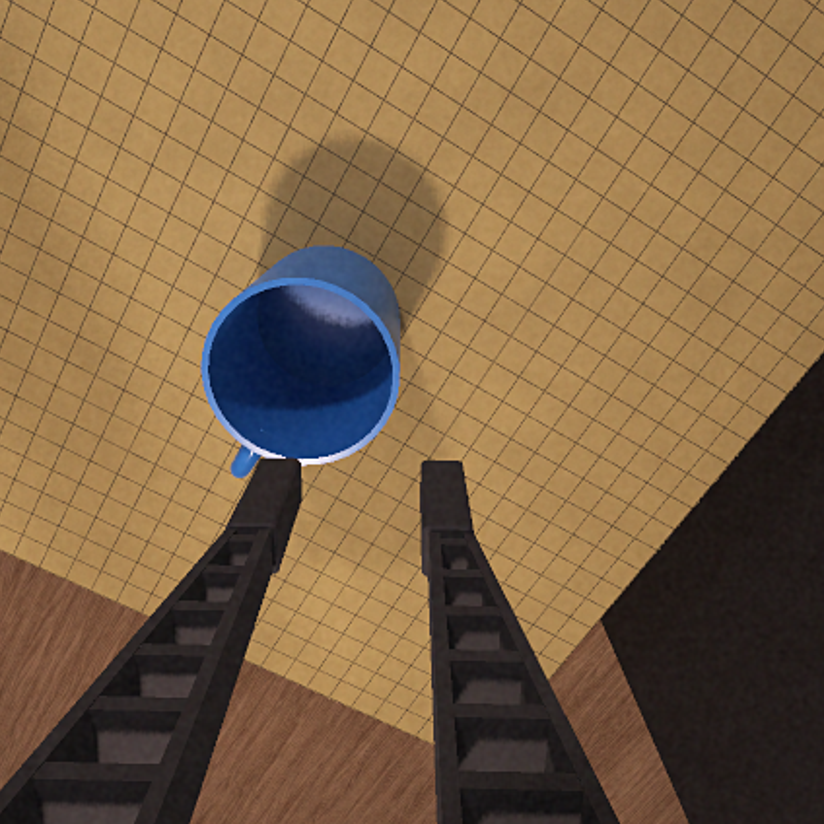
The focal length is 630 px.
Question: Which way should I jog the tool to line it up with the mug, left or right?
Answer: left

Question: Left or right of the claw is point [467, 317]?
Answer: right

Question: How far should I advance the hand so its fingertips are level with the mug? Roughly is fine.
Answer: 24 cm

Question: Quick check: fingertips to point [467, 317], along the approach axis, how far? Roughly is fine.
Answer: 24 cm

